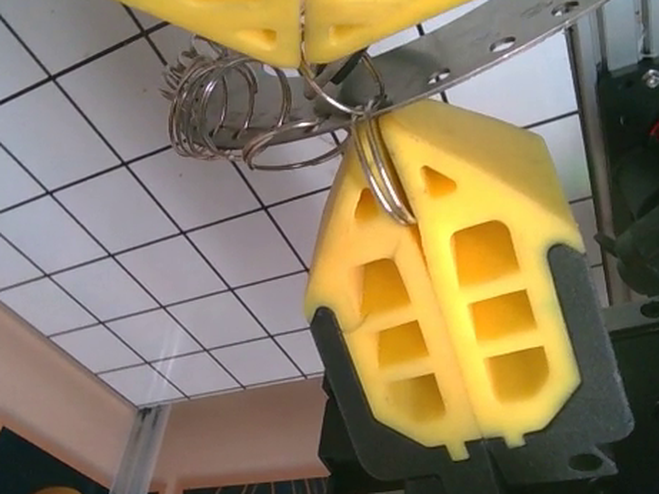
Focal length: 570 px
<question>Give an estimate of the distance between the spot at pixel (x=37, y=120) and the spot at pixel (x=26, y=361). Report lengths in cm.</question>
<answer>I'd say 41cm.</answer>
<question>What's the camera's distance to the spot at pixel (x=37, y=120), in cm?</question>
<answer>That's 51cm.</answer>
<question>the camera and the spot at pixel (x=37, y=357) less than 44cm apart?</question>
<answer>No.</answer>
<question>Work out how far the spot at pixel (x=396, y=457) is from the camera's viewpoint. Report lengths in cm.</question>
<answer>I'd estimate 12cm.</answer>
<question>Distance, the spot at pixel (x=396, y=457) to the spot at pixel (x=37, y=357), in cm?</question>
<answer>Approximately 81cm.</answer>
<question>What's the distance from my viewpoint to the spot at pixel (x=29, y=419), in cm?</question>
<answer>76cm, roughly.</answer>
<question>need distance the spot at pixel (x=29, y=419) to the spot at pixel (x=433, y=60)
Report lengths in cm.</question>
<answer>Close to 82cm.</answer>
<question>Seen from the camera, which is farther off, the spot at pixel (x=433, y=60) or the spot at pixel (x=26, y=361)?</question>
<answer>I think the spot at pixel (x=26, y=361).</answer>
